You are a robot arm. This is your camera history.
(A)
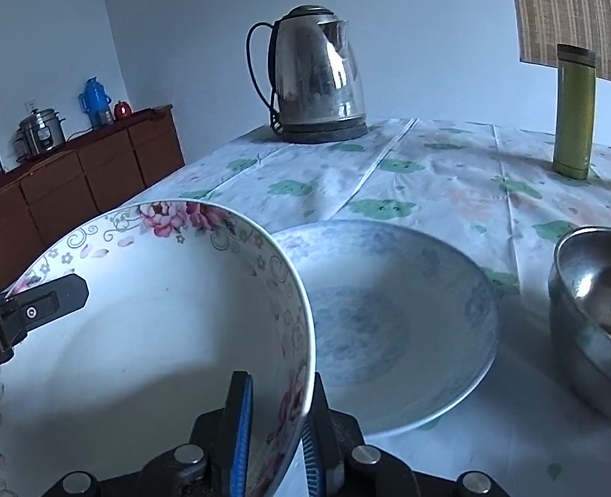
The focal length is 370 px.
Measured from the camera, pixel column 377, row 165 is 0.469 meters away.
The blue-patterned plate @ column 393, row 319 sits 0.214 meters from the camera.
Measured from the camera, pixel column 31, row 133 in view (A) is 1.516 meters away.
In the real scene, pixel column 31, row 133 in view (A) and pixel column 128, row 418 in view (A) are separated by 2.092 meters, point to point.
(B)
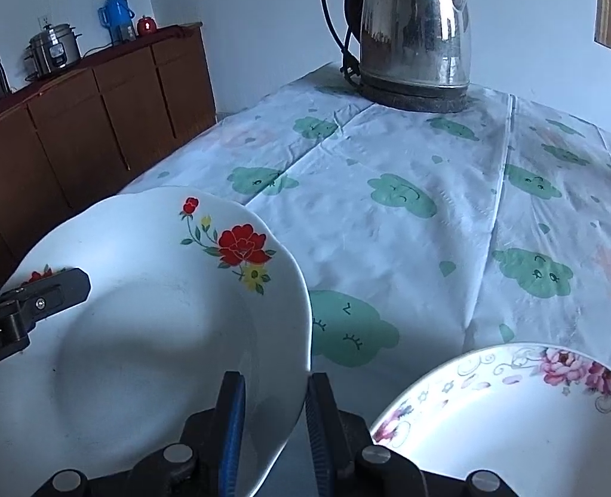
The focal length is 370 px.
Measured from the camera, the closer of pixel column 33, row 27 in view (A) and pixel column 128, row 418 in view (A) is pixel column 128, row 418 in view (A).
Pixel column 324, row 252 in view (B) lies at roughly 0.244 meters from the camera.
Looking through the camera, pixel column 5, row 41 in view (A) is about 1.402 meters away.
